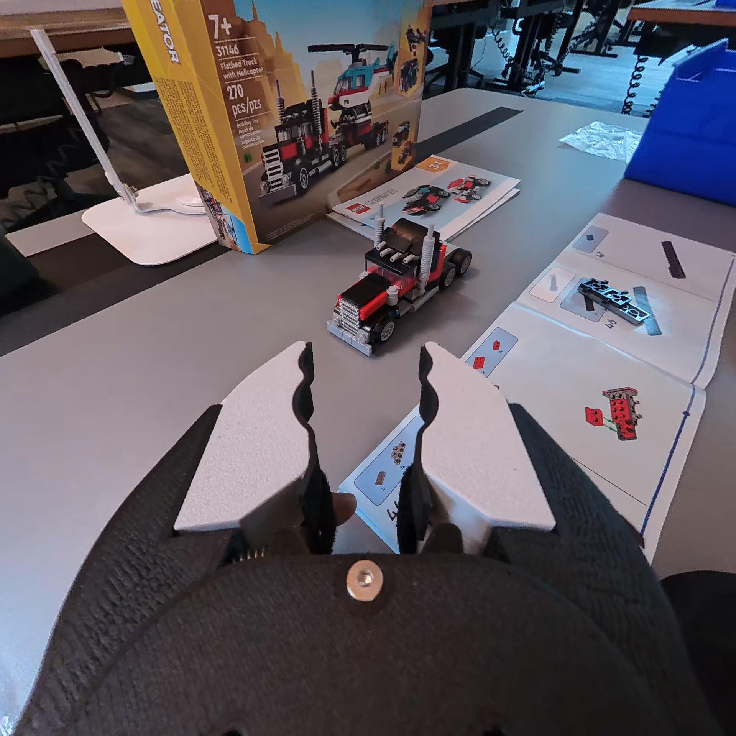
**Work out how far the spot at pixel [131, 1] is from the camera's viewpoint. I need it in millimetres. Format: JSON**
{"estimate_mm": 176}

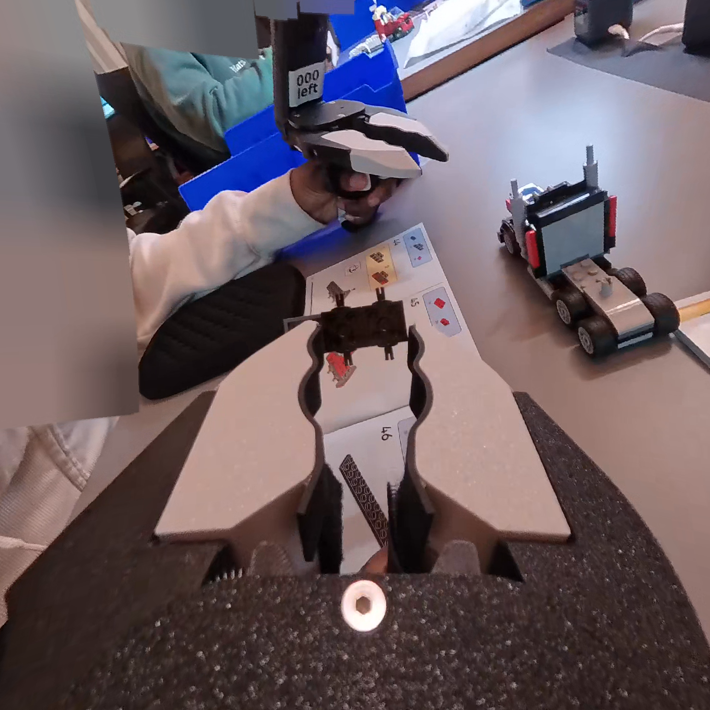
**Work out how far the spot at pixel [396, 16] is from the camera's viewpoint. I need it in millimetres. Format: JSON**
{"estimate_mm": 903}

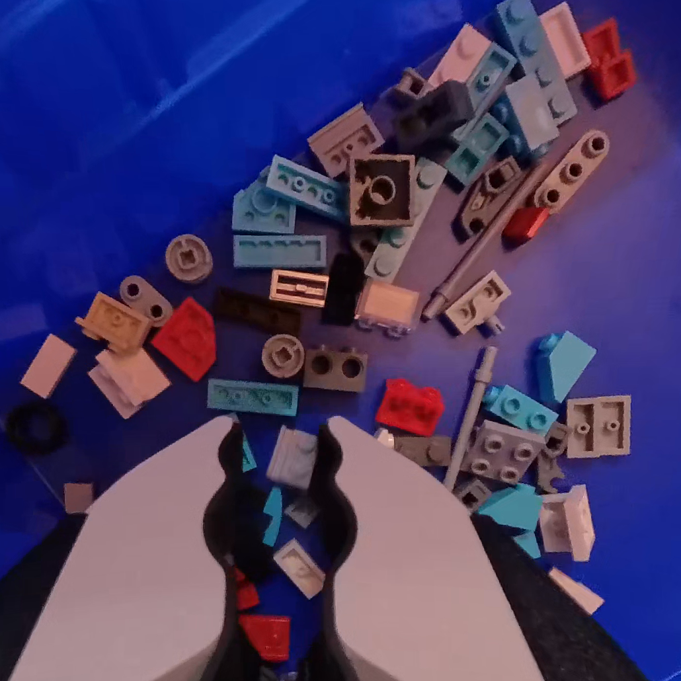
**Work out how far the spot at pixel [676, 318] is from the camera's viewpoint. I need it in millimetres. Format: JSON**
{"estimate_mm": 158}

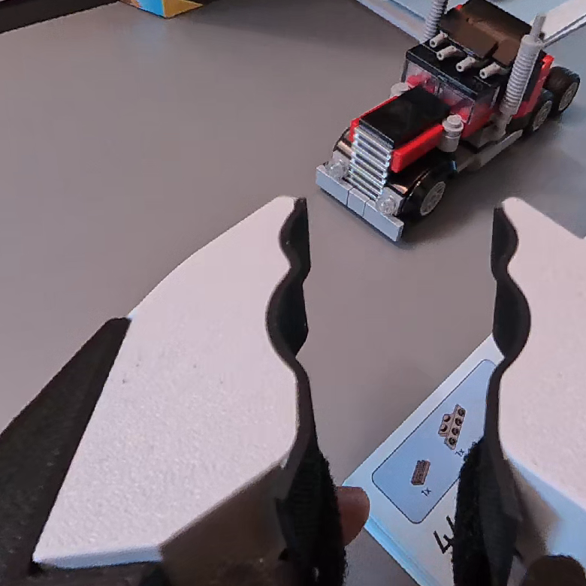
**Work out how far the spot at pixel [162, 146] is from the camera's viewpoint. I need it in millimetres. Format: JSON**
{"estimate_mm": 240}

